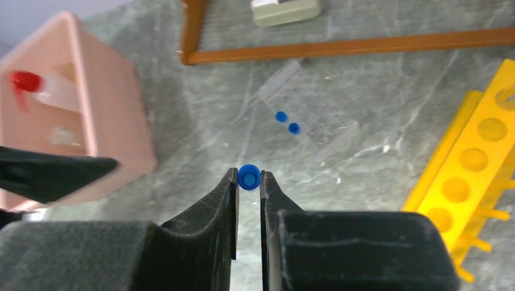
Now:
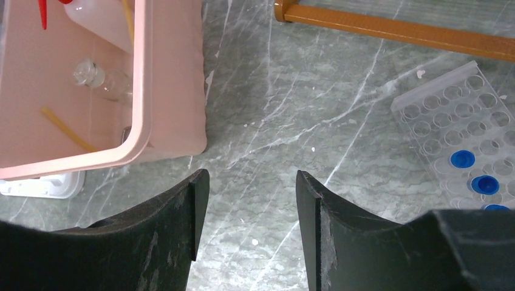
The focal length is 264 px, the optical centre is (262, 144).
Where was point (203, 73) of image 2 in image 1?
[144, 114]
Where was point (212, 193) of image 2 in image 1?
[167, 196]
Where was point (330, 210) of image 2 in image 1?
on the gripper
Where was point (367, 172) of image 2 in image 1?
[261, 149]
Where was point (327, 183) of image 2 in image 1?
[238, 164]
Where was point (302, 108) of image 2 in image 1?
[213, 119]
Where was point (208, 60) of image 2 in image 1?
[147, 104]
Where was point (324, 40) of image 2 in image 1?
[218, 70]
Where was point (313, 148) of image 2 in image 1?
[226, 144]
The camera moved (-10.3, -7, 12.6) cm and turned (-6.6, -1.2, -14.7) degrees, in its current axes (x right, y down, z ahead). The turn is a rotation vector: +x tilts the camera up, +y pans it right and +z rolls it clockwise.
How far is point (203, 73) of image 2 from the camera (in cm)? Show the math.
Same point in image 1: (144, 114)
Lens distortion: small
With the camera's turn undone = (144, 114) rotated by (6.6, 1.2, 14.7) degrees = (163, 54)
Shift in x = 163 - 203 = -40 px
Pixels from centre = 163 - 262 = -99 px
Depth = (focal length * move right - pixels from centre * move ahead) / shift = (264 * (-10.3) - (-99) * 12.6) / (-40) = (-2719.2 - (-1247.4)) / (-40) = -1471.8 / (-40) = 36.8 cm
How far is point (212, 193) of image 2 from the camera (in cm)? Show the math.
Same point in image 1: (167, 196)
Lens distortion: small
With the camera's turn undone = (167, 196) rotated by (6.6, 1.2, 14.7) degrees = (168, 141)
Shift in y = 141 - 193 = -52 px
Pixels from centre = 141 - 144 = -3 px
Depth = (focal length * move down - pixels from centre * move ahead) / shift = (264 * (-7) - (-3) * 12.6) / (-52) = (-1848 - (-37.8)) / (-52) = -1810.2 / (-52) = 34.8 cm
